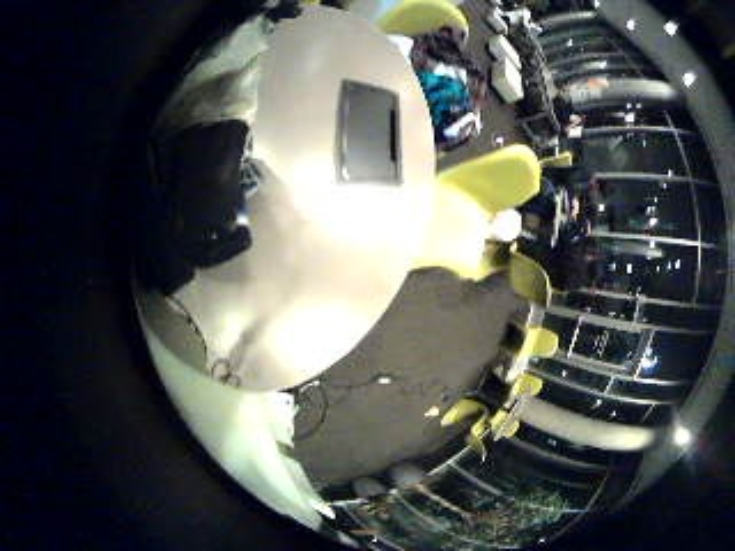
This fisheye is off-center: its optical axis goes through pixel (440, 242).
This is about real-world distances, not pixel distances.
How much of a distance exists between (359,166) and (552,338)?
3.036 metres

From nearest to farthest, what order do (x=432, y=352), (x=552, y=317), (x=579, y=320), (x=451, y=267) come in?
(x=451, y=267)
(x=432, y=352)
(x=579, y=320)
(x=552, y=317)

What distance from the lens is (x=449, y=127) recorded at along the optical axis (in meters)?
0.563

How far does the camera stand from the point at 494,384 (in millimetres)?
2251

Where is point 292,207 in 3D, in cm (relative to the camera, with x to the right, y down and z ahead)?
(-23.1, -5.4, 21.3)

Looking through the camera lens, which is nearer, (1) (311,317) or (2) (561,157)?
(1) (311,317)

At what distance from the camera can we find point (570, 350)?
233.2cm

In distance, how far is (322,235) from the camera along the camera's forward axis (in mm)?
250

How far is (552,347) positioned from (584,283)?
1778 mm

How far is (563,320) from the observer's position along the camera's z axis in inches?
170.91

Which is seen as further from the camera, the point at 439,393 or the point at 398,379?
the point at 439,393

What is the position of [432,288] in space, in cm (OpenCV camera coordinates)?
(-6.6, 37.4, 139.0)

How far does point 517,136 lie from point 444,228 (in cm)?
249.6

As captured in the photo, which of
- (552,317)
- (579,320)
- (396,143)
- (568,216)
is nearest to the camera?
(396,143)

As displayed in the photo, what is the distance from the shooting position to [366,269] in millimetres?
305

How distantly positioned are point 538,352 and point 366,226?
3.029 m

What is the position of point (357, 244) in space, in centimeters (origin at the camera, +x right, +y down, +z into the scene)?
(-15.0, 0.3, 29.1)

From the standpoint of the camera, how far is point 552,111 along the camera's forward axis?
1.826 metres

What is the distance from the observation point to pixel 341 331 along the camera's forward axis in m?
0.272

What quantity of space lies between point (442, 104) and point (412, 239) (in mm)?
479

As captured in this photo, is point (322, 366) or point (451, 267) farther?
point (451, 267)

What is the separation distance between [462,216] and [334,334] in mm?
794

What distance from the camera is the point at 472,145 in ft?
5.208
